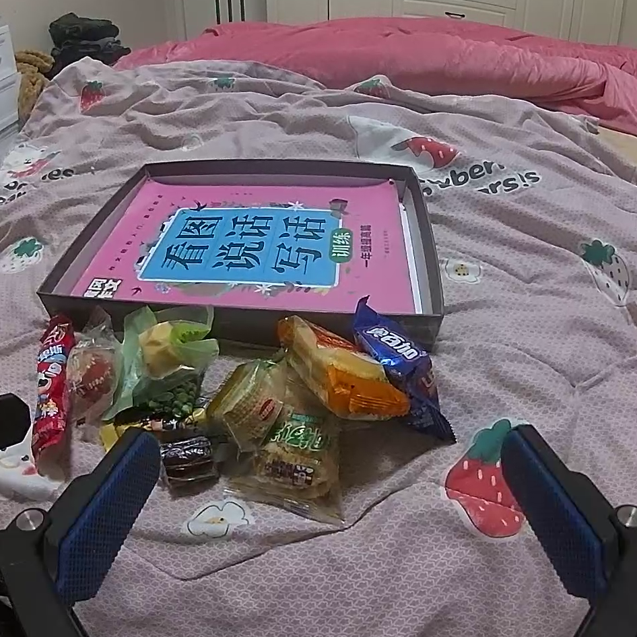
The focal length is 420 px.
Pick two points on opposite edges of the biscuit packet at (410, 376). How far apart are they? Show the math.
Real size ≈ 9.5 cm
Endpoints: (362, 298), (449, 440)
Apparent size = √((449 - 362)² + (440 - 298)²) = 167 px
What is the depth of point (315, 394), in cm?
21.2
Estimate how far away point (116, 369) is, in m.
0.231
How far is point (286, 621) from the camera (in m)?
0.151
